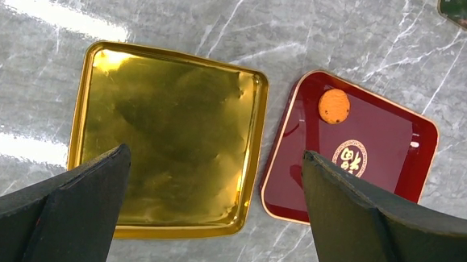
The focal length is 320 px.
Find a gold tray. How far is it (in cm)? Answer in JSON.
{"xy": [188, 112], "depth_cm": 31.0}
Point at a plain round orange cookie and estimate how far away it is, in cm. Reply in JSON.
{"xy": [335, 103], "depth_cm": 36.3}
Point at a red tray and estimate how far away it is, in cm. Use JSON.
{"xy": [388, 142], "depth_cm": 40.9}
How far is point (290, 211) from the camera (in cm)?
36.2
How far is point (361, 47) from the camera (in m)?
0.379
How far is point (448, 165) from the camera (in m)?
0.464
